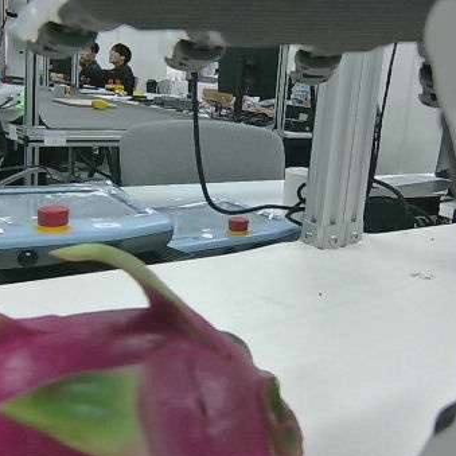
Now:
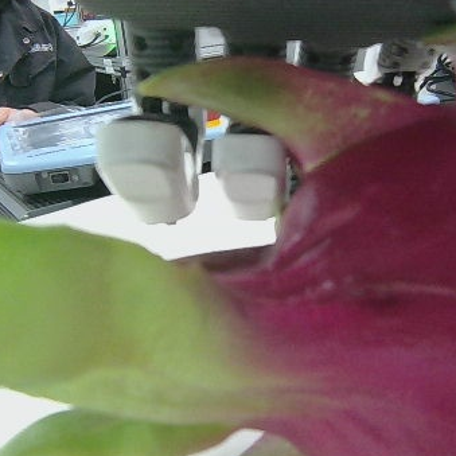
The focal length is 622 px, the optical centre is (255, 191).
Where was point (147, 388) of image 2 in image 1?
out of view
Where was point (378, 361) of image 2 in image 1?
out of view
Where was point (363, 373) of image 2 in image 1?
out of view
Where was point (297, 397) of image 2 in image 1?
out of view
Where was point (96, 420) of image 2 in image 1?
out of view
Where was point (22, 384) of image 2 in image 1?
out of view
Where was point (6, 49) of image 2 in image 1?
out of view
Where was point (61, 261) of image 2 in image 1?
out of view
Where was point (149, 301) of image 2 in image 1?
out of view
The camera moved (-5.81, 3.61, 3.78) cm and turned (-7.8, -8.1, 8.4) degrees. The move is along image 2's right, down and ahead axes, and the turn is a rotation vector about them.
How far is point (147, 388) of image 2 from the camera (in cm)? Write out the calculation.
Match in image 1: out of view, so can't triangulate
Depth ≈ 8.6 cm
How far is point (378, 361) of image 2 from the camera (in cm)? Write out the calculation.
Match in image 1: out of view, so can't triangulate
Depth ≈ 8.8 cm
